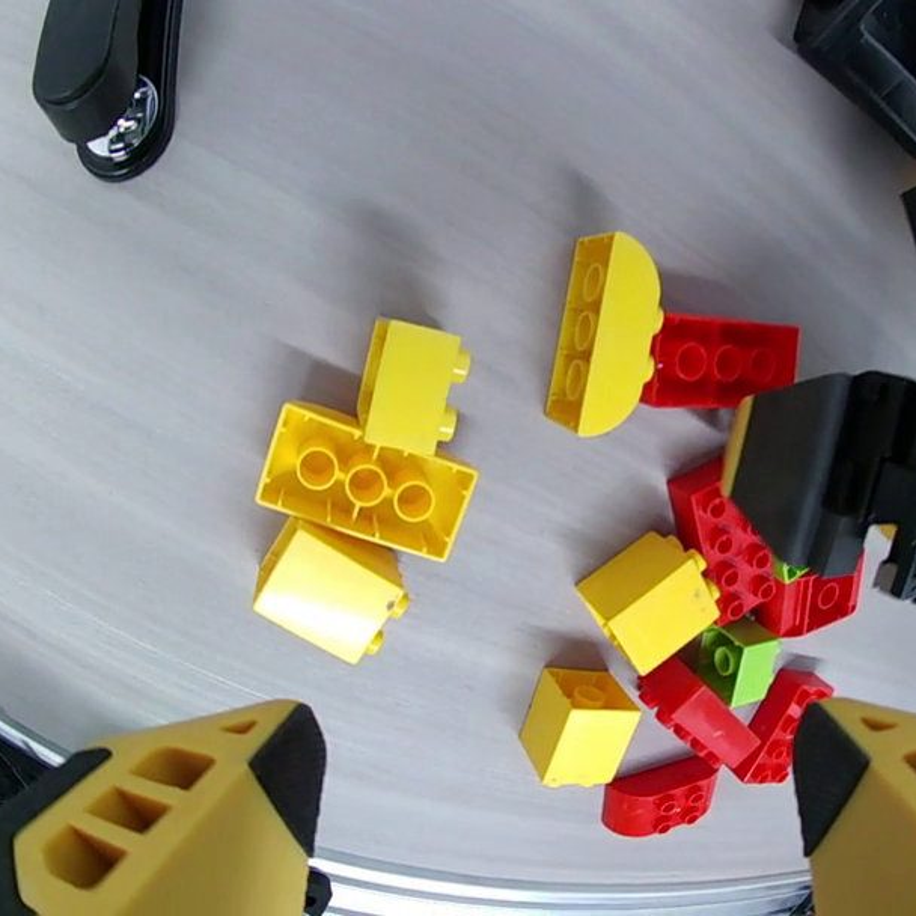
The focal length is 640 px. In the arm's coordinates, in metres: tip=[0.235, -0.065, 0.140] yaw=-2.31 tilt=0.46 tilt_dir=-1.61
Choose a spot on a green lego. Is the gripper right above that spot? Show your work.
Green lego: pixel (737, 653)
Spot straight below the gripper: (413, 534)
Gap right in the picture ≈ 0.132 m
Gap up in the picture ≈ -0.071 m
Picture right, in the arm's axes = (cos(yaw), sin(yaw)) = (cos(-2.31), sin(-2.31)) = (-0.674, -0.739)
Picture up, in the arm's axes = (-sin(yaw), cos(yaw)) = (0.739, -0.674)
Move = gap right × picture right + gap up × picture up = 0.132 × (-0.674, -0.739) + (-0.071) × (0.739, -0.674) = (-0.141, -0.050) m
New position = tip + move = (0.235, -0.065) + (-0.141, -0.050) = (0.094, -0.115) m
Distance to move = √((-0.141)² + (-0.050)²) = 0.150 m
Lined up (within 0.02 m)? 0.150 ≥ 0.02, so no
